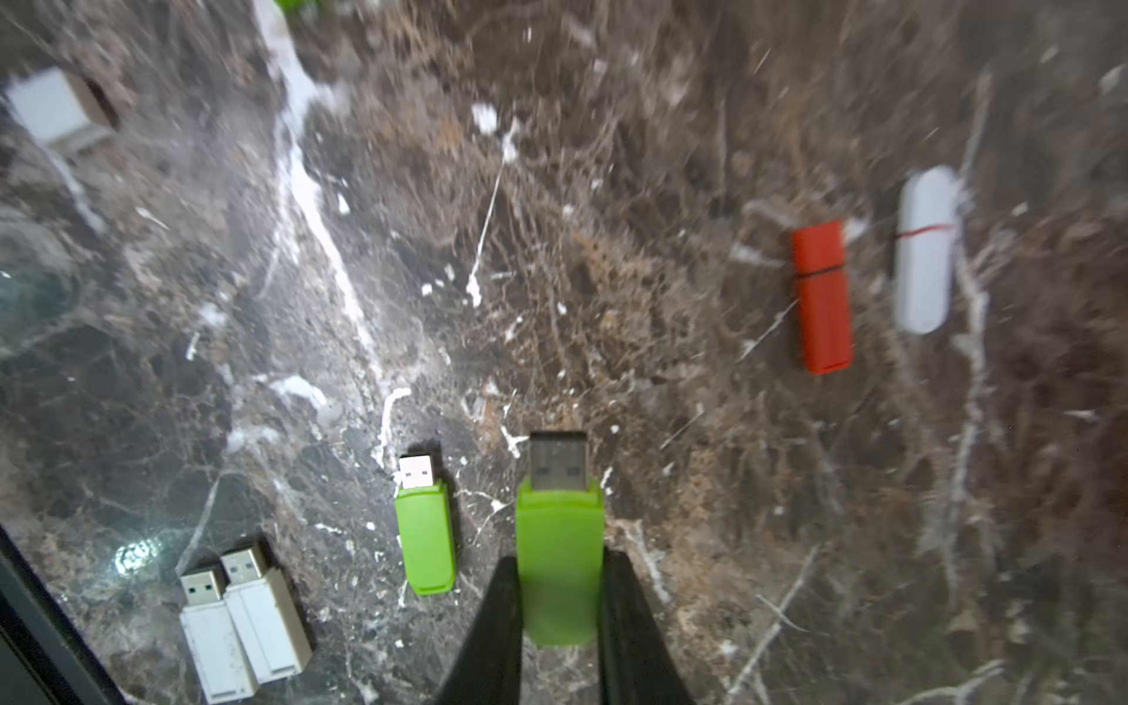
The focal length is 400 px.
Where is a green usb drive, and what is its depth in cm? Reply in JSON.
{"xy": [420, 497], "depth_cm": 15.1}
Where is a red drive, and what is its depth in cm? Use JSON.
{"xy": [820, 253], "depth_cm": 15.3}
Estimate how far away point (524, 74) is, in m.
0.138
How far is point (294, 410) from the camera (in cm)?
15.0
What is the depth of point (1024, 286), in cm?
17.3
